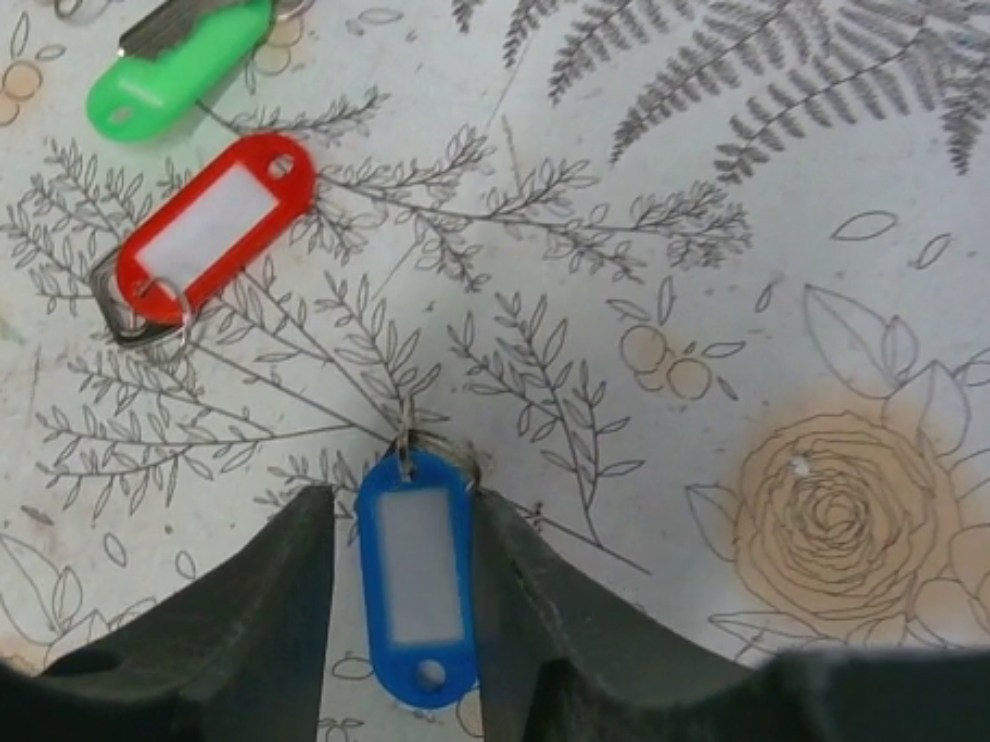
[request] Suppose the frame gets spun around a half turn. Would the red tag at (257, 185) then be to the right or left of the blue tag at (411, 515)?
A. right
B. left
[reply] A. right
[request] Is it accurate to tell a viewer of this photo that the red tag at (257, 185) sits on the right side of the blue tag at (411, 515)?
A. no
B. yes
[reply] A. no
[request] Would the blue tag at (411, 515) have a bigger row number than the red tag at (257, 185) in an image array where row 0 is the top?
A. yes
B. no
[reply] A. yes
